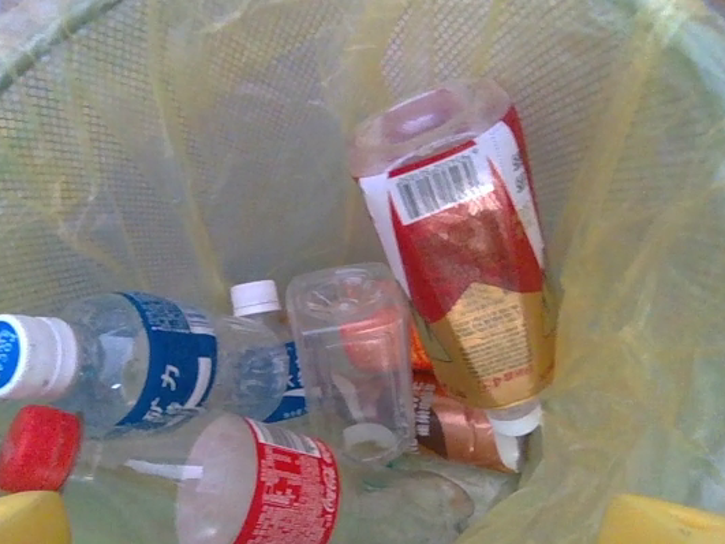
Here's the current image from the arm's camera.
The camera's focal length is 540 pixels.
Measured along the approach axis, the fingertips are short of the yellow-green bag liner near <654, 350> by 0.063m.
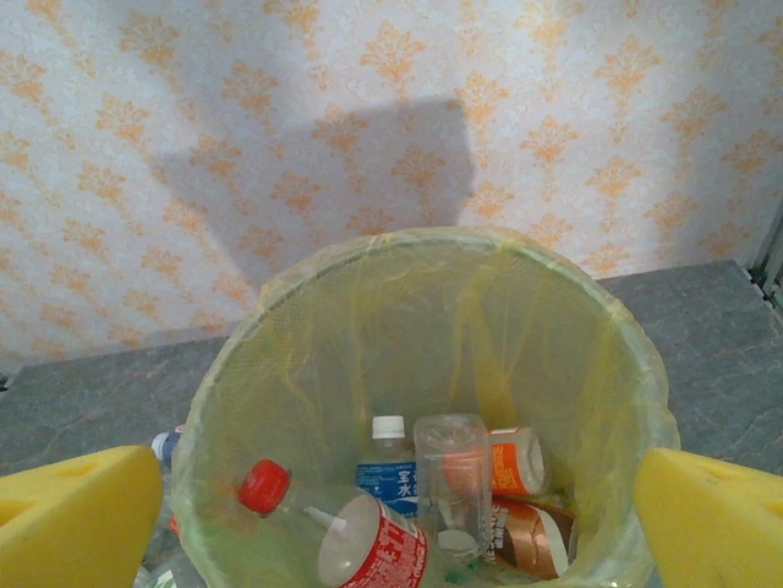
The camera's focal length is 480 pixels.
Measured along the approach axis, the fingertips are short of the orange-labelled bottle near <516, 459> by 0.237m.
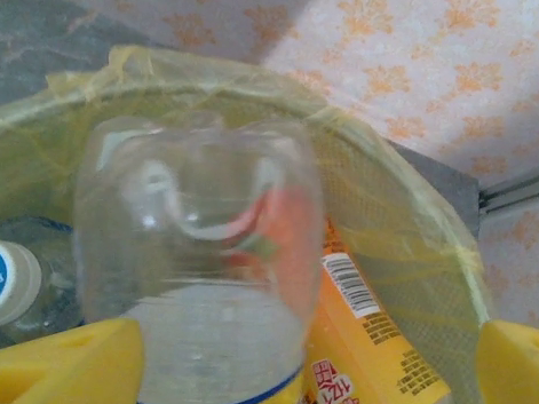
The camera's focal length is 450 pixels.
Measured along the approach axis, the fingertips are short of the bin near <396, 199> by 0.122m.
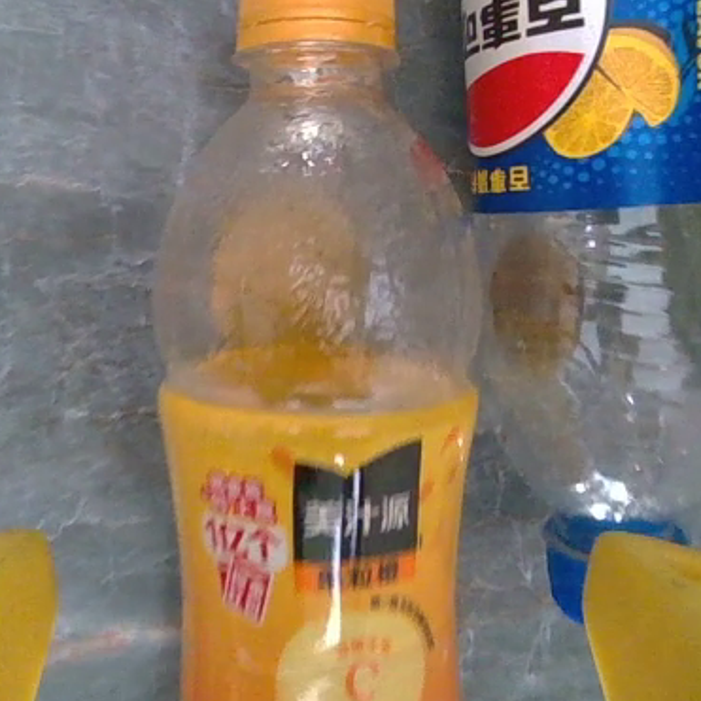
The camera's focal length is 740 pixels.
Measured along the approach axis, the fingertips are short of the orange-capped bottle near <322, 409> by 0.032m.
